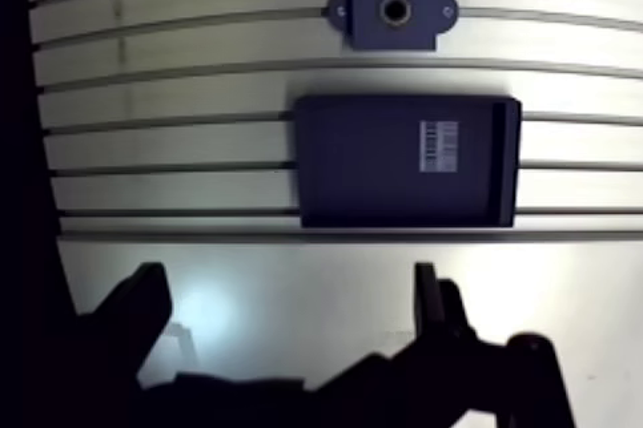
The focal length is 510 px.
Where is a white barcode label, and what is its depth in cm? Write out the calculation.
Pixel: (438, 132)
Edges: (439, 121), (439, 172)
Size in pixels = 172 − 121 = 51 px
True size ≈ 5.0 cm
Distance from the camera = focal length × true size ÷ size in pixels = 510 × 5.0 ÷ 51 = 50.0 cm
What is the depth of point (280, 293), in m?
0.55
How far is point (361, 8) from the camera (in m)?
0.42
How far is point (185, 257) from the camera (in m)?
0.53
